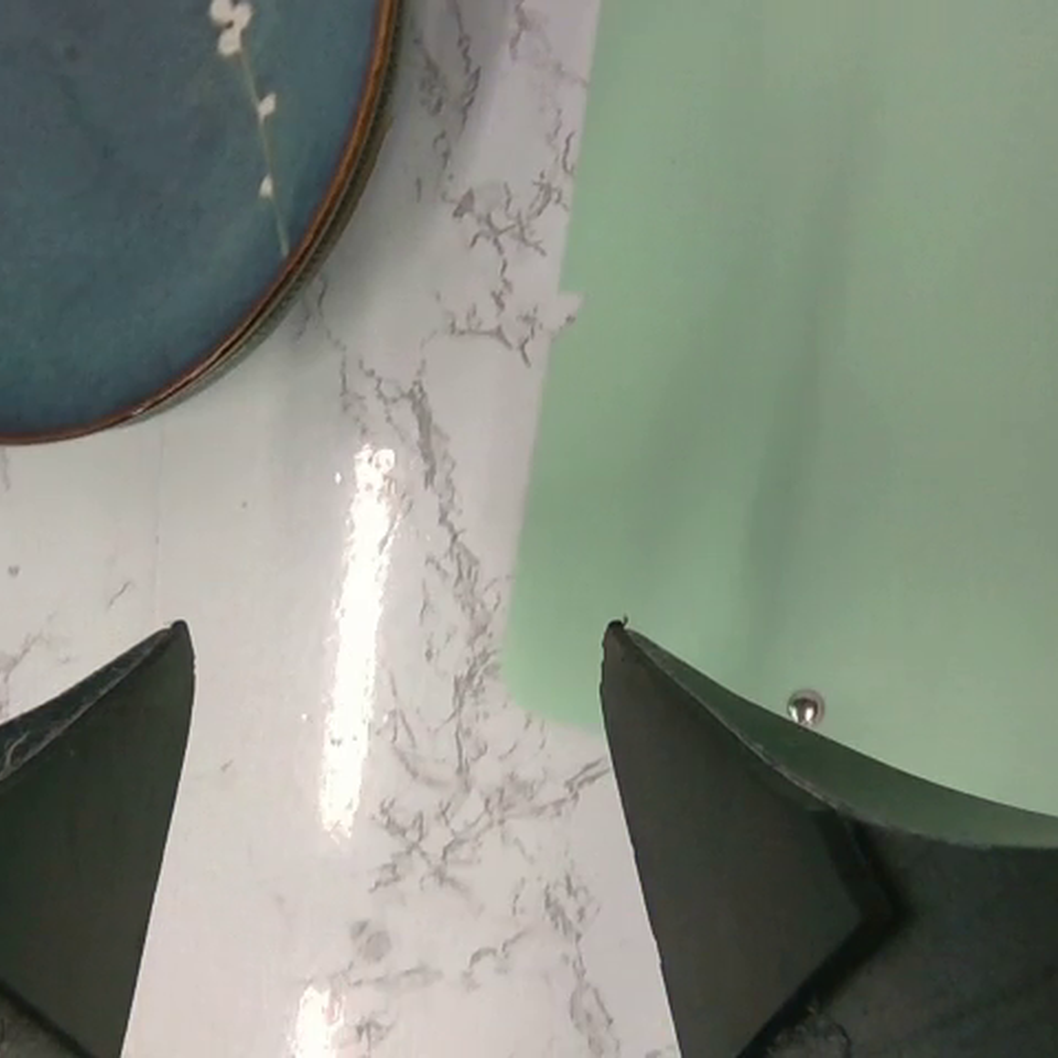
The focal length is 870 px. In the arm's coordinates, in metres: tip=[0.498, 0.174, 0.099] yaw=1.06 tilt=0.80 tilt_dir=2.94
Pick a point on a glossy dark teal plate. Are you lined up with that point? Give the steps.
Glossy dark teal plate: pixel (16, 214)
Going straight down, the gripper lands at: (489, 575)
Offset right in the picture ≈ -0.129 m
Offset up in the picture ≈ 0.097 m
Picture right, in the arm's axes = (cos(yaw), sin(yaw)) = (cos(1.06), sin(1.06)) = (0.489, 0.872)
Picture up, in the arm's axes = (-sin(yaw), cos(yaw)) = (-0.872, 0.489)
Move = offset right * picture right + offset up * picture up = -0.129 * (0.489, 0.872) + 0.097 * (-0.872, 0.489) = (-0.148, -0.065) m
New position = tip + move = (0.498, 0.174) + (-0.148, -0.065) = (0.350, 0.109) m
Distance to move = sqrt((-0.148)^2 + (-0.065)^2) = 0.162 m
Lined up (within 0.02 m)? 0.162 >= 0.02, so no
